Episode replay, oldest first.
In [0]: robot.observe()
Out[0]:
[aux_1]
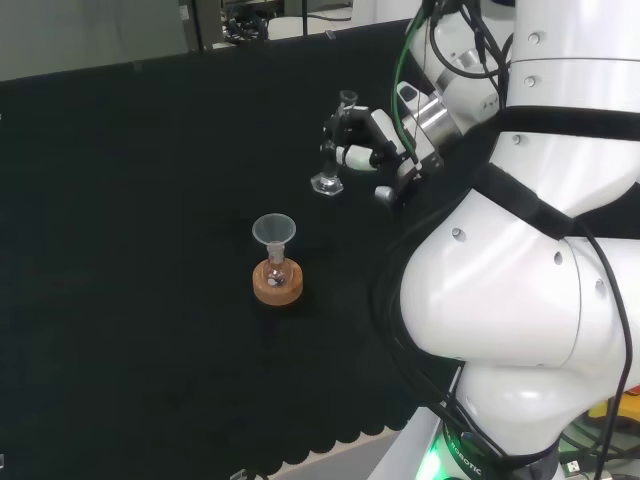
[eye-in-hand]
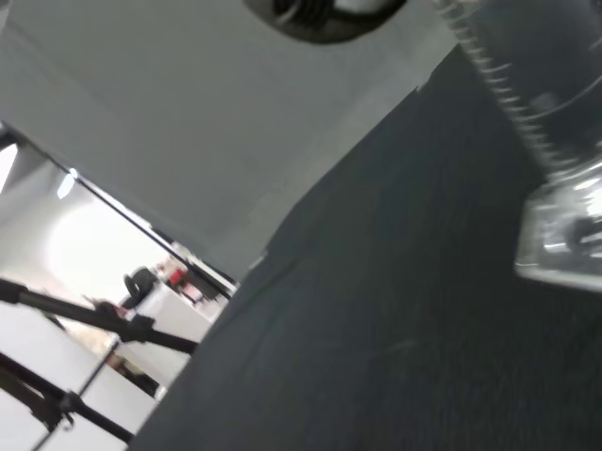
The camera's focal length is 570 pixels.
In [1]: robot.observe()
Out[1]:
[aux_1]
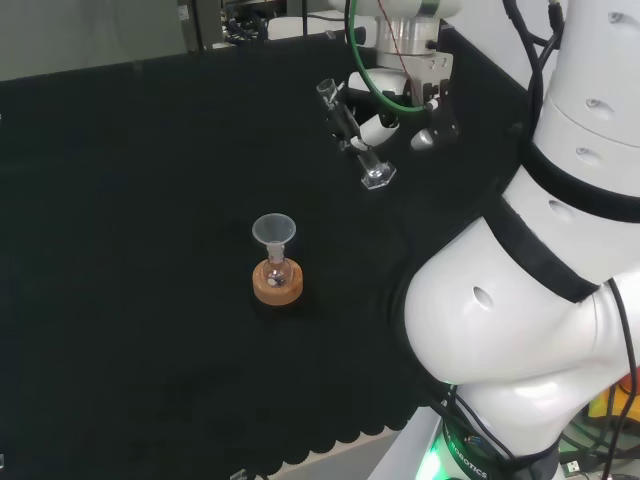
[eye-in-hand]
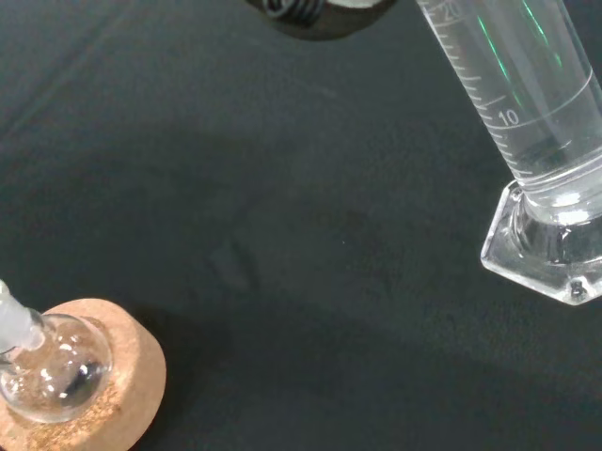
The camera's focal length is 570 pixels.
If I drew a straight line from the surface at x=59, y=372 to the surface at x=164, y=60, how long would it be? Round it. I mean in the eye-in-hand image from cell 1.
roughly 0.3 meters
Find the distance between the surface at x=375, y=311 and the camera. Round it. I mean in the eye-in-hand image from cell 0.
roughly 0.3 meters
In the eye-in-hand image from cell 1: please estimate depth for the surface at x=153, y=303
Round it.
roughly 0.3 meters
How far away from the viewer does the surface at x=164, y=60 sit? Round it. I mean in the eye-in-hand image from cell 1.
roughly 0.5 meters
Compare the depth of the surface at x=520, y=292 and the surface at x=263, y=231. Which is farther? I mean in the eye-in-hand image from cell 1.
the surface at x=263, y=231
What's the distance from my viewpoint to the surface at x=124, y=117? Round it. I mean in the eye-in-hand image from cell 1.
roughly 0.4 meters
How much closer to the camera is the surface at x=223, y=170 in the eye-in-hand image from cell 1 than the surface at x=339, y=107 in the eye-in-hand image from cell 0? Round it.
1.4 meters
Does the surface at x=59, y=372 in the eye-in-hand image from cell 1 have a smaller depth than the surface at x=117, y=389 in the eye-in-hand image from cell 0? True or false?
true
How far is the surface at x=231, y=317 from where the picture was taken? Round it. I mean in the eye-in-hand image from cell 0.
roughly 0.7 meters
